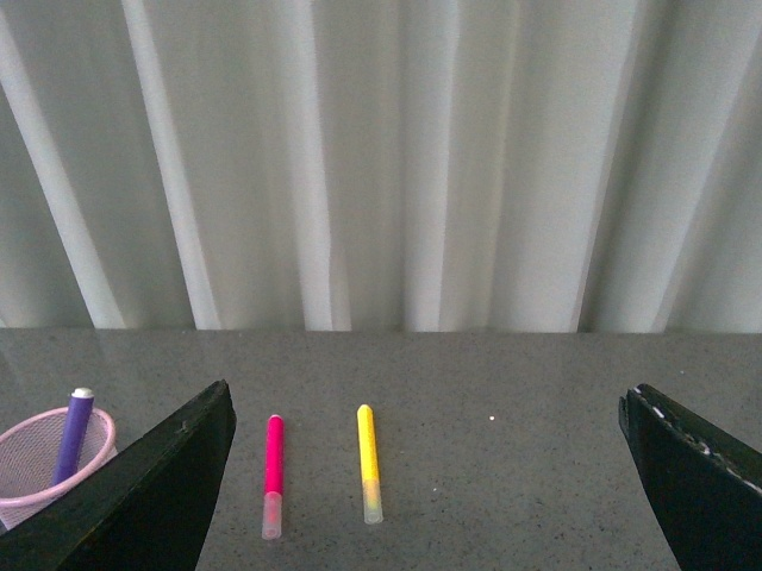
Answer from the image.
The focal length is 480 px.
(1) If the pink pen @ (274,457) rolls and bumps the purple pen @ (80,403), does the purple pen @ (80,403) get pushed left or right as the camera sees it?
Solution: Left
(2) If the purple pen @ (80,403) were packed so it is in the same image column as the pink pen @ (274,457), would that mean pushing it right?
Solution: Yes
